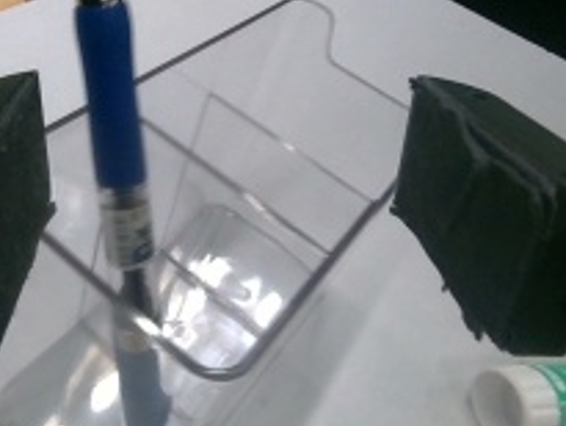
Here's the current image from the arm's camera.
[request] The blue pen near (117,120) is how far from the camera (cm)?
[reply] 11.7
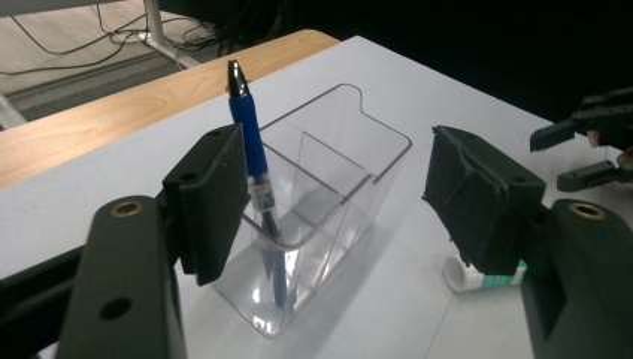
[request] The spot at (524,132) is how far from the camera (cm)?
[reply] 41.8
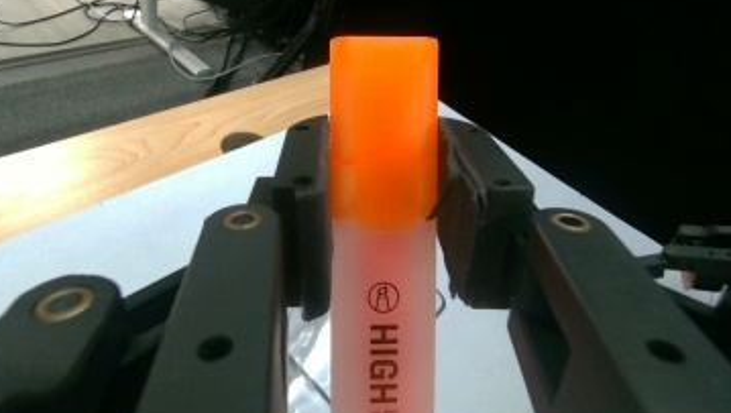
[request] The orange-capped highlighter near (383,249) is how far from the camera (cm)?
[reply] 10.2
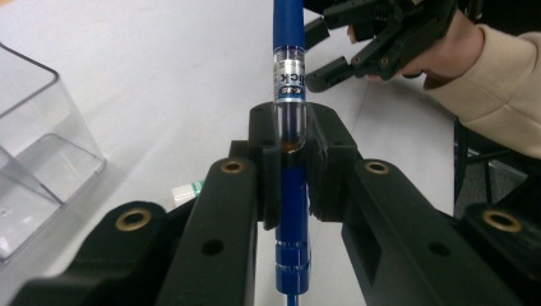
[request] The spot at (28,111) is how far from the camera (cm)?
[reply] 13.5
